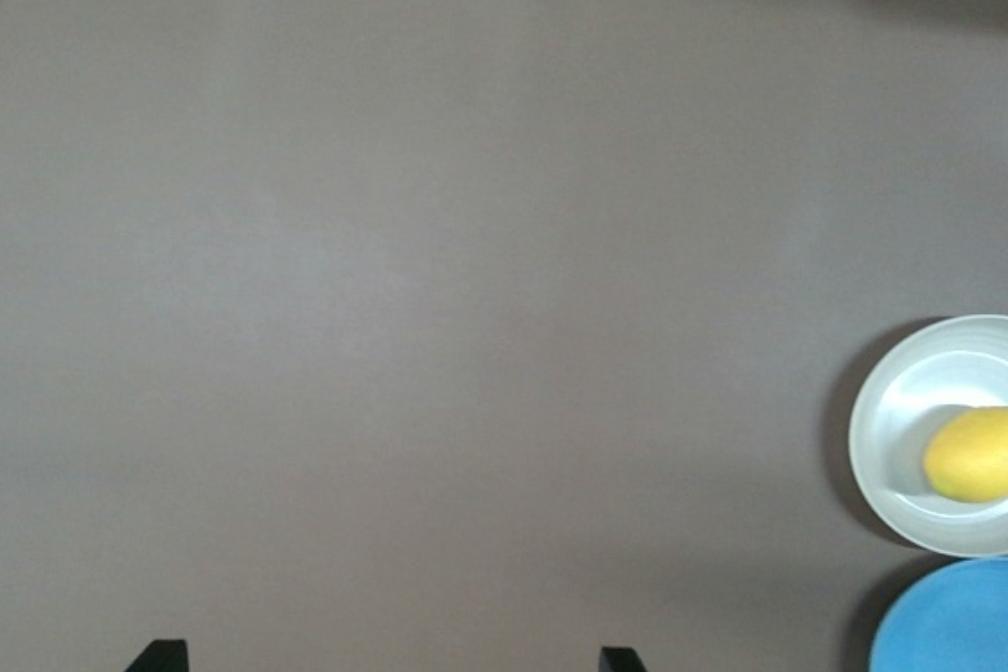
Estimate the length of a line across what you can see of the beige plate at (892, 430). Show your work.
Physical size ≈ 18.4 cm
Opposite edges: (928, 326), (928, 548)
Size in pixels = 548 - 326 = 222 px
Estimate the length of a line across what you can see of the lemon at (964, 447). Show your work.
Physical size ≈ 7.0 cm
Opposite edges: (964, 412), (964, 502)
Size in pixels = 502 - 412 = 90 px
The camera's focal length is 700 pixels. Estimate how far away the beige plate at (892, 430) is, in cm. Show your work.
Depth = focal length × physical size / size in pixels = 700 × 18.4 / 222 = 58.0 cm
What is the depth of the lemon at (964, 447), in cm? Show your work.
Depth = focal length × physical size / size in pixels = 700 × 7.0 / 90 = 54.4 cm
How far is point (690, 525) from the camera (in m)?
0.607
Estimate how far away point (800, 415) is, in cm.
59.2
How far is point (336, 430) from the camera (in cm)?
63.1
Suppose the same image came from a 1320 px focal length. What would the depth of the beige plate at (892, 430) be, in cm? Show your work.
Depth = focal length × physical size / size in pixels = 1320 × 18.4 / 222 = 109.4 cm
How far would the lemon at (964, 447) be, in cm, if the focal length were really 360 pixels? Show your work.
Depth = focal length × physical size / size in pixels = 360 × 7.0 / 90 = 28.0 cm
